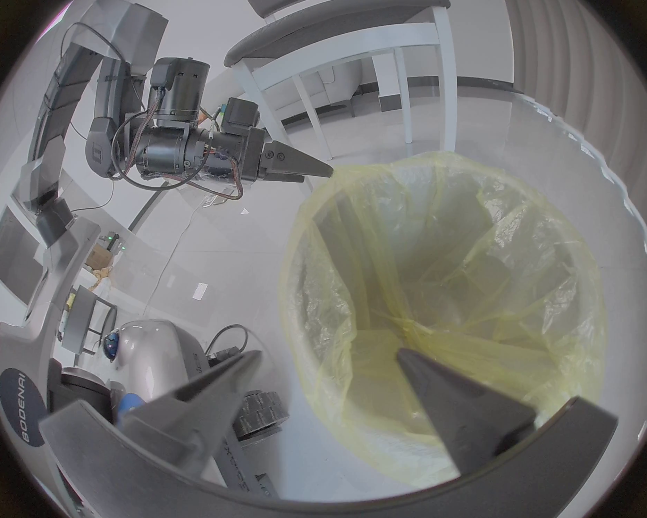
The estimated depth of point (309, 144) from the camera is 90.0 centimeters.
A string stretched from point (258, 282) to point (361, 172) would measure 40.8 centimeters.
The distance from the camera to point (361, 172) is 16.8 centimeters.
The picture puts point (203, 280) at a depth of 58.2 centimeters.
The distance from the camera to point (446, 206) is 16.7 centimeters.
Comparing how far point (258, 282) and point (340, 183) are from the camera, the farther is point (258, 282).
